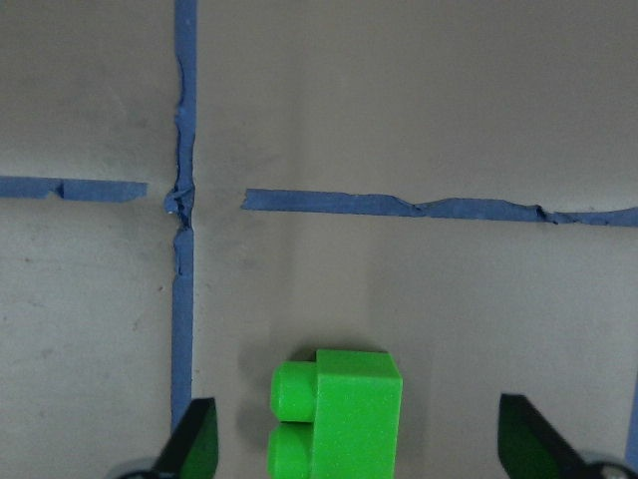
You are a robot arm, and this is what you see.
Is the surface at (x=568, y=254) nearer to the camera than the surface at (x=215, y=419), or the other way round? Answer: The surface at (x=215, y=419).
Check whether the distance from the camera to the surface at (x=222, y=291) is below 50 centimeters. Answer: Yes.
distance camera the surface at (x=498, y=312) Answer: 23.2 centimeters.
What's the distance from my viewpoint to the surface at (x=589, y=66)? Answer: 21.8 centimeters.
What's the depth to the surface at (x=173, y=195)? Answer: 21.6 centimeters.
